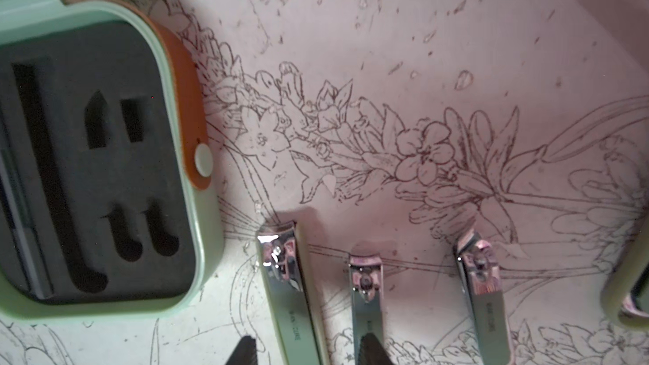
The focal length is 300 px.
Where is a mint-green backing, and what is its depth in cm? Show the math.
Location: (293, 314)
Edge pixels: (275, 327), (322, 316)
Span in the image = sqrt((322 - 275)^2 + (327 - 316)^2) = 48 px
True span ≈ 1.9 cm
Depth = focal length * true span / span in the image = 300 * 1.9 / 48 = 11.9 cm
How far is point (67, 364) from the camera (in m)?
0.149
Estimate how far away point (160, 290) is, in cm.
12.2
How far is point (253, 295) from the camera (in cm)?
13.0
